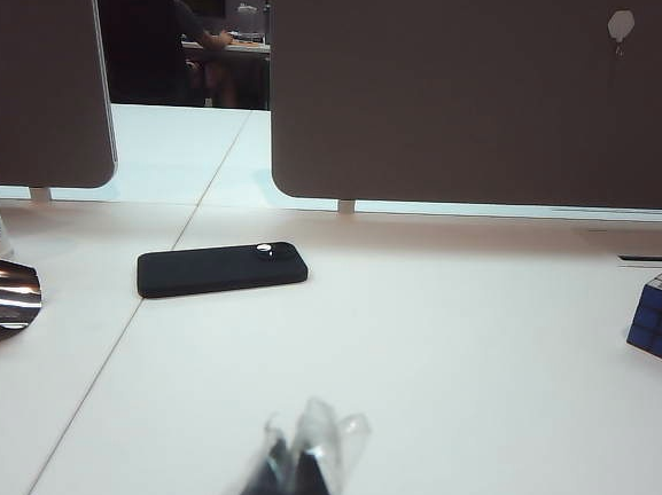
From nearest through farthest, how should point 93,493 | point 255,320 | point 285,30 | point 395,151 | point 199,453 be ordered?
point 93,493 < point 199,453 < point 255,320 < point 285,30 < point 395,151

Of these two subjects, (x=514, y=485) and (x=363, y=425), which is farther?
(x=363, y=425)

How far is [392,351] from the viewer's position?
0.423 metres

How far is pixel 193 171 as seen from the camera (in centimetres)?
85.9

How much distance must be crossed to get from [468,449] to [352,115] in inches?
17.17

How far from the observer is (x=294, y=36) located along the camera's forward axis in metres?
0.605

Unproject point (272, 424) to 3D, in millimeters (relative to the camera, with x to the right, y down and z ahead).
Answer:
(-38, 117, 343)

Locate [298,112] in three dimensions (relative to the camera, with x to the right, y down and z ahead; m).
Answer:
(-0.039, -0.166, 0.644)

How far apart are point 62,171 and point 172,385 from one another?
0.417 m

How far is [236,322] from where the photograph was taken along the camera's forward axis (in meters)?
0.453

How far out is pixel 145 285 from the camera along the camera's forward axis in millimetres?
483

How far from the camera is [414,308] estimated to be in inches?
19.19

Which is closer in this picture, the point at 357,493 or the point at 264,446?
the point at 357,493

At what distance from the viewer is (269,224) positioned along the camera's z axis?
663 mm

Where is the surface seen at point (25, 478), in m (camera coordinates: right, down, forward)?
(-0.172, 0.131, 0.297)

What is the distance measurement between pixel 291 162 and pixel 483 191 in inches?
10.21

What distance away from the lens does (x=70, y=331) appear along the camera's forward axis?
430mm

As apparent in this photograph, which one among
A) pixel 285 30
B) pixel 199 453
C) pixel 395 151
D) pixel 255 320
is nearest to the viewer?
pixel 199 453

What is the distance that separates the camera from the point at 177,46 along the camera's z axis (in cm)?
275.3

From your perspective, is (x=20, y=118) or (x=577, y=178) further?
(x=577, y=178)

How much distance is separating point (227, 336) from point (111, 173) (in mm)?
355

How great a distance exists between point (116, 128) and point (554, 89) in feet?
2.808

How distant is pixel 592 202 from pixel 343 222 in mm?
345
